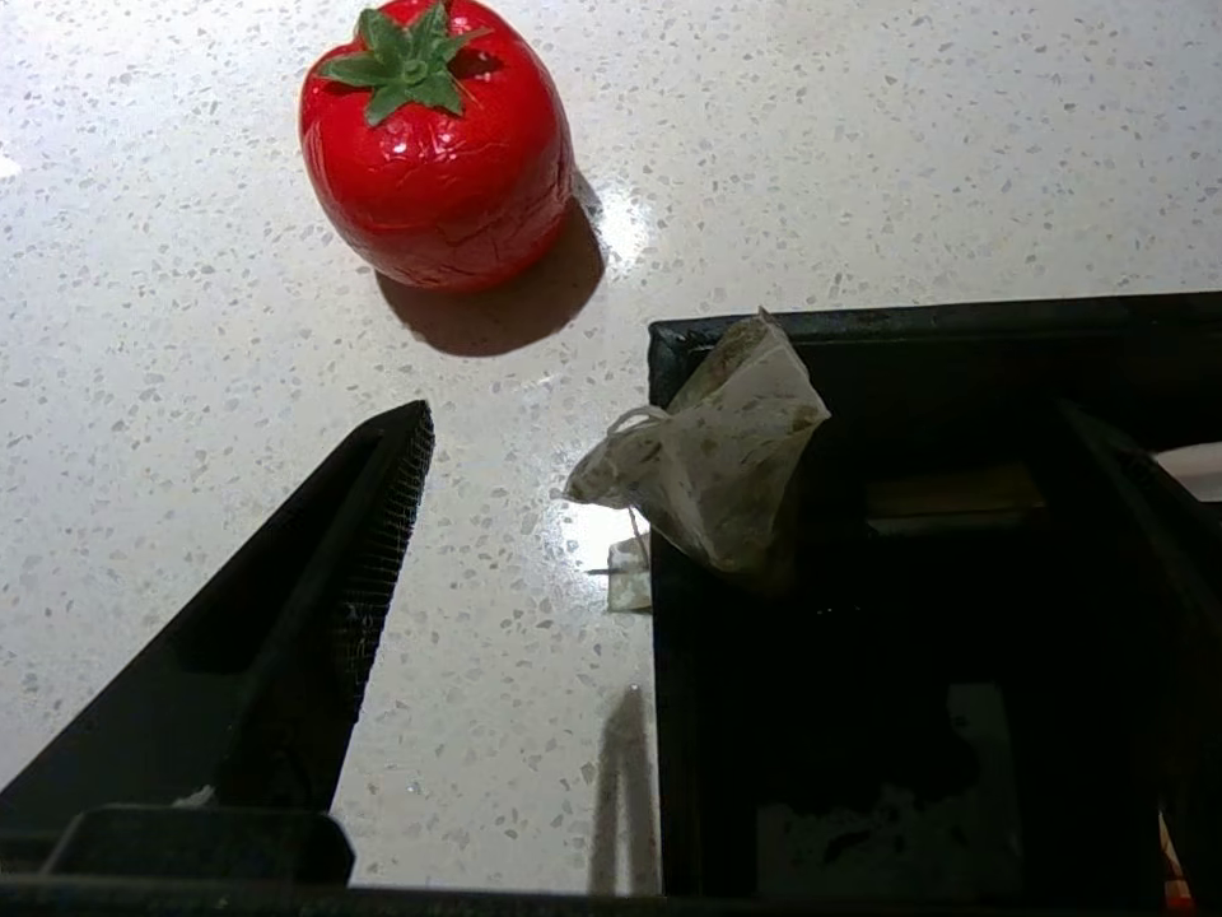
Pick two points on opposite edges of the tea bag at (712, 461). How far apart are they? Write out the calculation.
Physical size ≈ 3.8 cm
Endpoints: (672, 542), (779, 327)
Size in pixels = √((779 - 672)² + (542 - 327)²) = 240 px
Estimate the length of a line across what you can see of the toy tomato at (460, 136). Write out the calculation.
Physical size ≈ 6.8 cm
Endpoints: (315, 187), (559, 102)
Size in pixels = √((559 - 315)² + (187 - 102)²) = 258 px
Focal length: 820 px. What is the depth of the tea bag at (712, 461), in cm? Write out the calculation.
Distance = focal length · physical size / size in pixels = 820 · 3.8 / 240 = 13.0 cm
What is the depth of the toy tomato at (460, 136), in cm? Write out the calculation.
Distance = focal length · physical size / size in pixels = 820 · 6.8 / 258 = 21.6 cm
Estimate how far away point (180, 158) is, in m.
0.28
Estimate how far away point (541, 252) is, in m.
0.24
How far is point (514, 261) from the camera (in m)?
0.23
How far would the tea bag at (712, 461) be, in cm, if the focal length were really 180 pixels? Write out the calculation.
Distance = focal length · physical size / size in pixels = 180 · 3.8 / 240 = 2.9 cm
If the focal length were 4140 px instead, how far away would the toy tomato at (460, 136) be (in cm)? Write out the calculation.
Distance = focal length · physical size / size in pixels = 4140 · 6.8 / 258 = 109.1 cm
